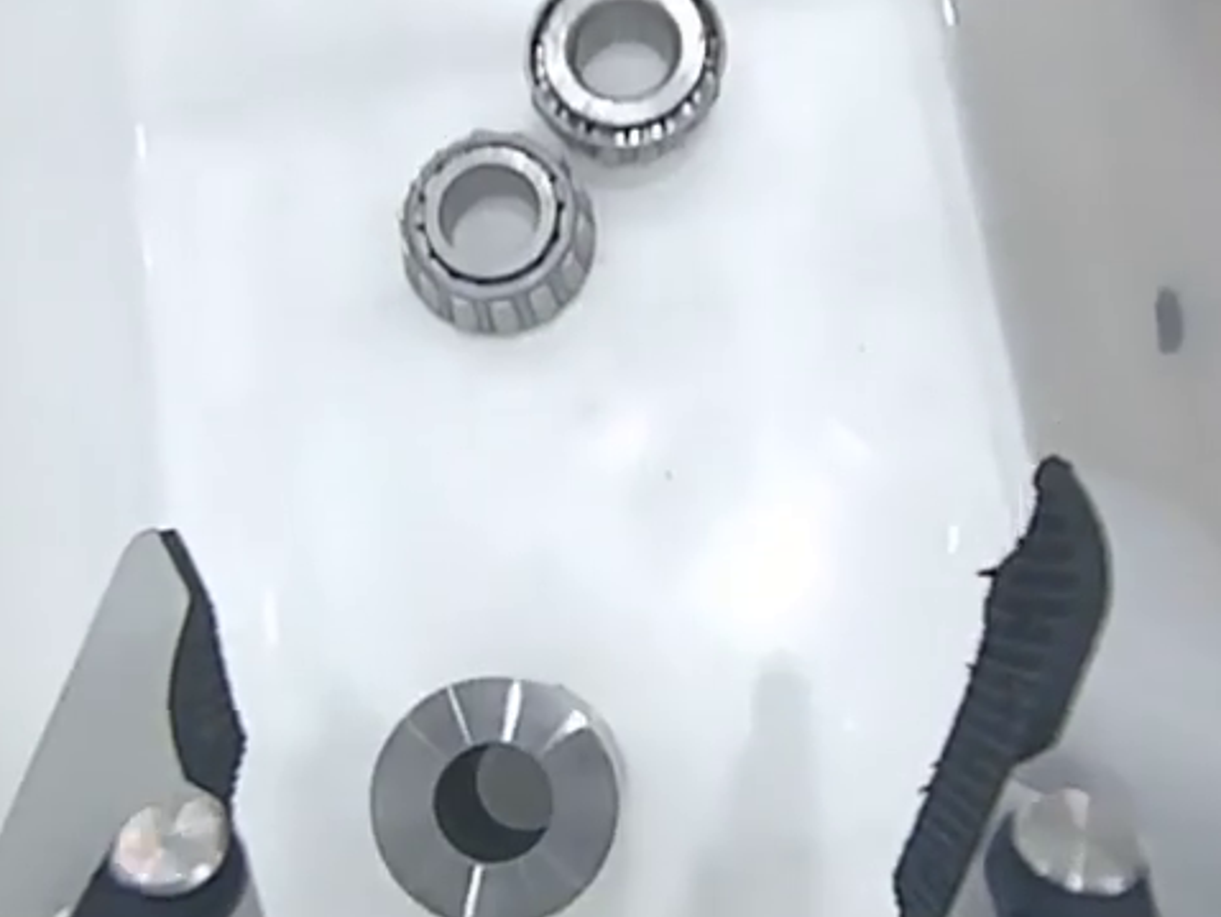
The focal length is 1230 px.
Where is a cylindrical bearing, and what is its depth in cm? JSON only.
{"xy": [627, 49], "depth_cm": 24.3}
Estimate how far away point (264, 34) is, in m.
0.255
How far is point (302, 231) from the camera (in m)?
0.249
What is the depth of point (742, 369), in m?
0.238
